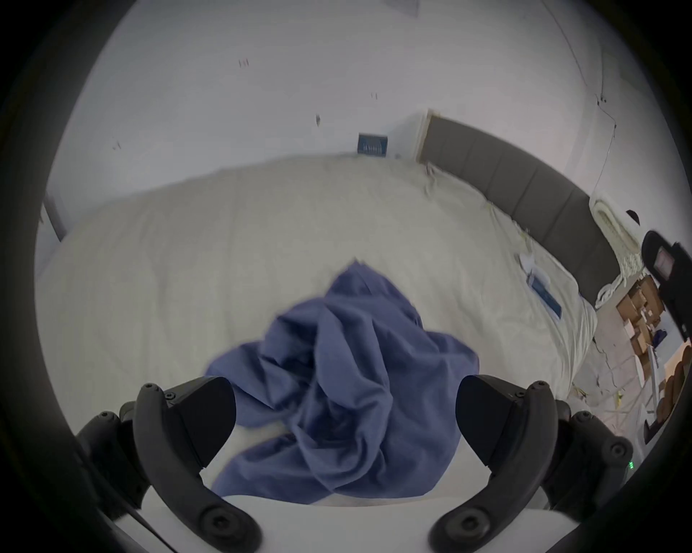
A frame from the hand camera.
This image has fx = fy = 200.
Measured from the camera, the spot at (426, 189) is 672 mm away.
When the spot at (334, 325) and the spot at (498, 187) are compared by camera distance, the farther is the spot at (498, 187).
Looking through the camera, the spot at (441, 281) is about 372 mm away.
